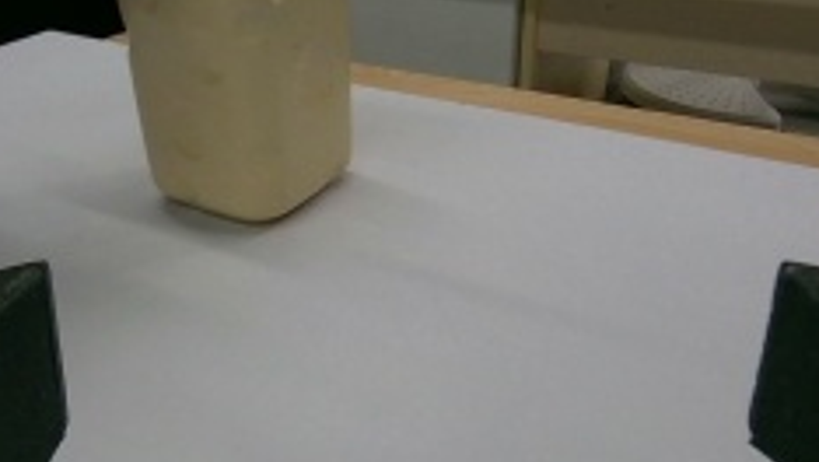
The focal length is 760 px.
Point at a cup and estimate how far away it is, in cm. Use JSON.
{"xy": [232, 8], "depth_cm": 29.6}
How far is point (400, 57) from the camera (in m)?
1.696
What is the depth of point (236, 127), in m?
0.323
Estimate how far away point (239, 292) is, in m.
0.307
